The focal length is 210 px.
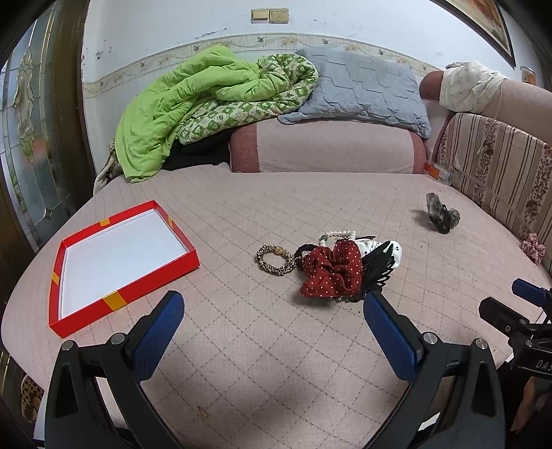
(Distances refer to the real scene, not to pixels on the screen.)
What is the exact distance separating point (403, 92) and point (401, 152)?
11.44 inches

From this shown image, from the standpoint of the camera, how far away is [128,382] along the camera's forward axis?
0.132 feet

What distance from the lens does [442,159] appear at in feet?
2.120

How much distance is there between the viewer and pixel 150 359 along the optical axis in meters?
0.063

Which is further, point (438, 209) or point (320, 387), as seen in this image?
point (438, 209)

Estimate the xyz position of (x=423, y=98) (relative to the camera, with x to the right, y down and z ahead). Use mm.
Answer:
(750, -663, 711)

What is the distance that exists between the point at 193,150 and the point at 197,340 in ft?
2.226

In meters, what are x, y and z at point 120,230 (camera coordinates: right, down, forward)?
(-0.326, -0.001, 0.365)

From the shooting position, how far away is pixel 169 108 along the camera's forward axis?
0.617 metres

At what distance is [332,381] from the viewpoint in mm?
161

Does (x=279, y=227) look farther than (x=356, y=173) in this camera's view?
No

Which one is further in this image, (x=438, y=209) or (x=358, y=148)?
(x=358, y=148)

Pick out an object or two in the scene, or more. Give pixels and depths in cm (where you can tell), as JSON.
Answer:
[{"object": "red dotted scrunchie", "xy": [333, 271], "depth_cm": 23.5}, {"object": "leopard hair tie", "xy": [274, 259]}, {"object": "pink bolster", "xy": [324, 149], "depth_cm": 68.2}, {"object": "pearl bracelet", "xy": [340, 235]}, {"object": "grey-black scrunchie", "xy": [442, 216], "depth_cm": 35.4}, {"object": "green quilt", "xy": [193, 114], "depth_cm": 66.9}]

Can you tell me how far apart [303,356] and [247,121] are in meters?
0.705

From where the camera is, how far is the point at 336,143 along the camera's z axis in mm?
676

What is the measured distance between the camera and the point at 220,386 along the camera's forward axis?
15.8 cm

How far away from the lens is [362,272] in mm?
241

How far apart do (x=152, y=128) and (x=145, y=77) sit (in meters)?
0.477
